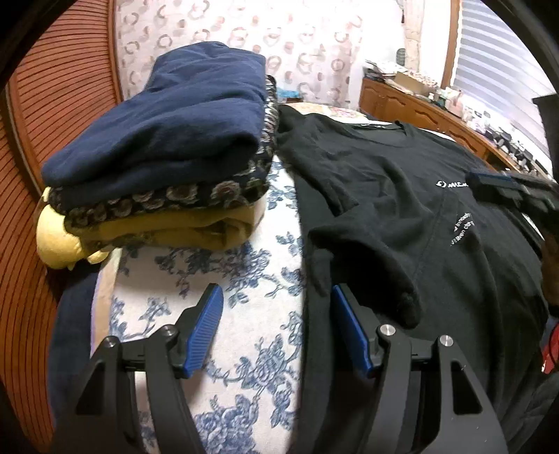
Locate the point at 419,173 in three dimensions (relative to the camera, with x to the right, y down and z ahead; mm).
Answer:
(180, -75, 223)

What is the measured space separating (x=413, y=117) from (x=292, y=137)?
170.3 cm

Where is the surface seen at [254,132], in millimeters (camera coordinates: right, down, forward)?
(-10, -45, 91)

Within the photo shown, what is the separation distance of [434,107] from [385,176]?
1610mm

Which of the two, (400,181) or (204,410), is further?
(400,181)

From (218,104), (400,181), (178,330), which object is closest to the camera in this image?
(178,330)

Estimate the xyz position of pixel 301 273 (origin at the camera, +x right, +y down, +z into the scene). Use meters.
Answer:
(0.016, 0.027, 0.140)

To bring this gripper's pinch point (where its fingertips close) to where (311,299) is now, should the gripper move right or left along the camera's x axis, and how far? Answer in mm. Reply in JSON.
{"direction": "right", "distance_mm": 20}

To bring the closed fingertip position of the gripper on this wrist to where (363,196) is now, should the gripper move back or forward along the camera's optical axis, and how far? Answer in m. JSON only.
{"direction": "forward", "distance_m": 0.048}

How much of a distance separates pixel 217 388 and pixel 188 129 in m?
0.130

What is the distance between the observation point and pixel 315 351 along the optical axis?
10.0 centimetres

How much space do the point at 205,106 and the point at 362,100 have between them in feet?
7.902

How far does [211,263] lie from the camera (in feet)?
0.467

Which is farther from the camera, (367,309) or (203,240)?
(203,240)

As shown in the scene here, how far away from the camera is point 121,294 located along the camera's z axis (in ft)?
0.393

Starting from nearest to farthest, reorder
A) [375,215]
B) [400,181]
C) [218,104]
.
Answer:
[218,104], [375,215], [400,181]

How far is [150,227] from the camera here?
12.1 centimetres

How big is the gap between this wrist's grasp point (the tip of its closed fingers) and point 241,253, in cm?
3.7

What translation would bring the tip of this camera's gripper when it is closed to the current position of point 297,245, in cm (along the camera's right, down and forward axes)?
(1.5, -2.5, 2.3)

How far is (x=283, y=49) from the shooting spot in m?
1.397

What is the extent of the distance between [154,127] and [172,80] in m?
0.137

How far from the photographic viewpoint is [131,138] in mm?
82

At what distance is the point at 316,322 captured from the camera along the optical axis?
0.110 m

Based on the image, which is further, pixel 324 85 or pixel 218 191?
pixel 324 85

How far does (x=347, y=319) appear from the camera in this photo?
92mm

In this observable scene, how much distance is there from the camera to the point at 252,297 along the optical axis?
0.418 feet

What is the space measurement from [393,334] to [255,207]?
115mm
